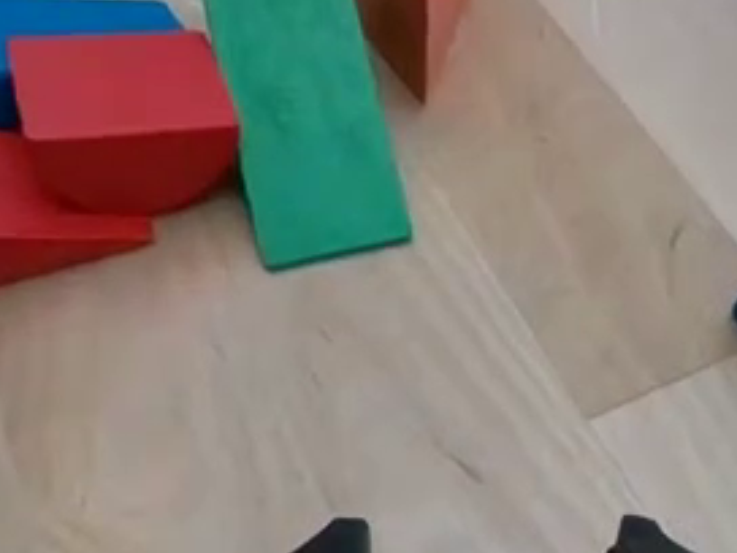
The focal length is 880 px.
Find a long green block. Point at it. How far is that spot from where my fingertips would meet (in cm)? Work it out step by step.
Where the fingertips would meet: pixel (494, 547), depth ≈ 10.9 cm
Long green block: pixel (318, 166), depth ≈ 17.2 cm
Forward = object depth - fingertip depth = 17.2 - 10.9 = 6.3 cm
Right of the fingertips ≈ -2.8 cm
Down from the fingertips ≈ -6.4 cm
Distance = sqrt(forward^2 + right^2 + down^2) = sqrt(6.3^2 + (-2.8)^2 + (-6.4)^2) = 9.4 cm
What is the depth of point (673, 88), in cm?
19.9
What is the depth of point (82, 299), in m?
0.17
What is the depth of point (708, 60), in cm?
20.3
